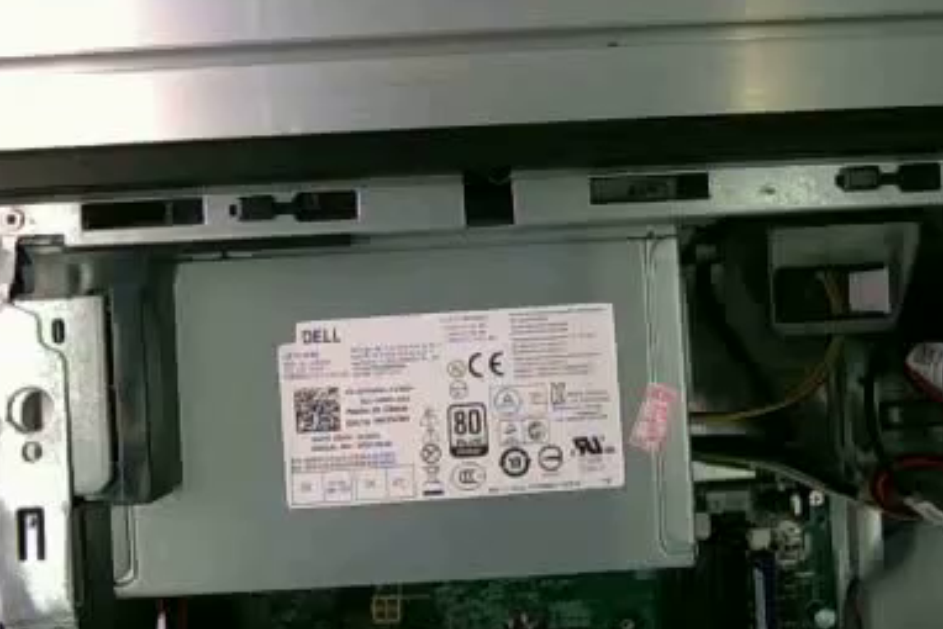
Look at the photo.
The true width of the power supply at (406, 408) is 3.0 inches.
Lengthwise, the power supply at (406, 408) comes in at around 4.3 inches.
